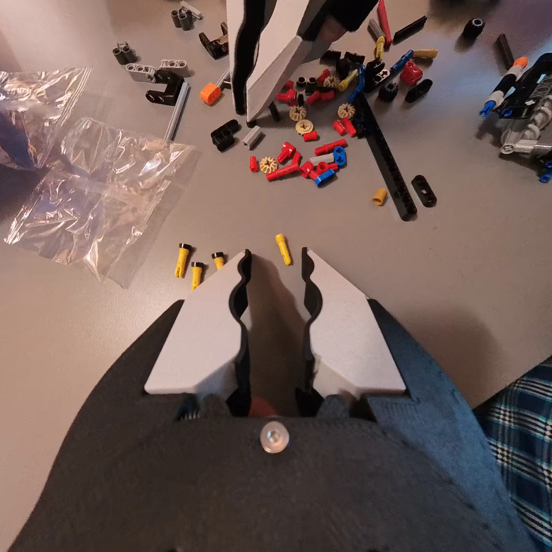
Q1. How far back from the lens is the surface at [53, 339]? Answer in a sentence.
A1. As far as I can tell, the surface at [53, 339] is 0.147 meters from the camera.

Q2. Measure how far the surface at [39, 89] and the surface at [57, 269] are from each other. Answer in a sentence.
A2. The distance separating the surface at [39, 89] and the surface at [57, 269] is roughly 0.154 meters.

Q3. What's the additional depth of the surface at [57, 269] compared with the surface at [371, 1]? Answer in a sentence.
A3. The depth of the surface at [57, 269] minus the depth of the surface at [371, 1] comes out to 0.037 meters.

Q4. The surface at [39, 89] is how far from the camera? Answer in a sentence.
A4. The distance between the lens and the surface at [39, 89] is 0.187 meters.

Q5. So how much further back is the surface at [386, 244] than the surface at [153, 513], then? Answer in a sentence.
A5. The camera's distance to the surface at [386, 244] is greater than its distance to the surface at [153, 513] by 0.114 meters.

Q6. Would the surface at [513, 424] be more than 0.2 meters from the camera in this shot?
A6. no

